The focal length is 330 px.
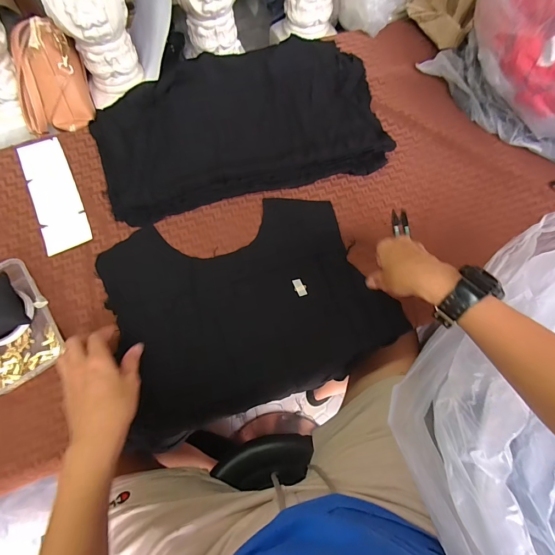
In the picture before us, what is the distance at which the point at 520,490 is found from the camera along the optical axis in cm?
35.0

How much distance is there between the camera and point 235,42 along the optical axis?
66.4 centimetres

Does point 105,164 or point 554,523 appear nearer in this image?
point 554,523

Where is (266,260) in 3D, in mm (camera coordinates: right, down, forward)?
(-17, -28, 521)

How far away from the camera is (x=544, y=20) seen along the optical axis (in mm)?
448

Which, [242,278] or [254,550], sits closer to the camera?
[254,550]

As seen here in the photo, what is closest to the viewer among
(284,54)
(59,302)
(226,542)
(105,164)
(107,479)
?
(107,479)

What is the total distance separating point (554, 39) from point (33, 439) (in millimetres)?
874

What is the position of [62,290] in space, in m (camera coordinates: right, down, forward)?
(-0.322, 0.020, 0.489)

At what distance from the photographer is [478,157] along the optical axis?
58.2cm

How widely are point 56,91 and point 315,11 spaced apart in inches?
20.52

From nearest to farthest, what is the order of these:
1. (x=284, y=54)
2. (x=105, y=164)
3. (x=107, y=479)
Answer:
(x=107, y=479) → (x=105, y=164) → (x=284, y=54)

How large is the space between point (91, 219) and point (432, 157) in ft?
1.996

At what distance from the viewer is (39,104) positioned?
0.591 meters

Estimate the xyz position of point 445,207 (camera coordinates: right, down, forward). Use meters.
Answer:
(0.289, -0.120, 0.560)

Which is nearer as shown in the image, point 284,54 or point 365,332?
point 365,332

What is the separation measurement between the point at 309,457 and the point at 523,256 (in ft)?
1.463

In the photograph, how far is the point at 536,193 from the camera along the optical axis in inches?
21.85

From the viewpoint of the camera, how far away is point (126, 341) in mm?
460

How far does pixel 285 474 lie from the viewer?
55.1cm

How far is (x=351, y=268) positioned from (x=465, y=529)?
335 millimetres

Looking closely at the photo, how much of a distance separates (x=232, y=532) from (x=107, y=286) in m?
0.385

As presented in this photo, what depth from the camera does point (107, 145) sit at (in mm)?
587
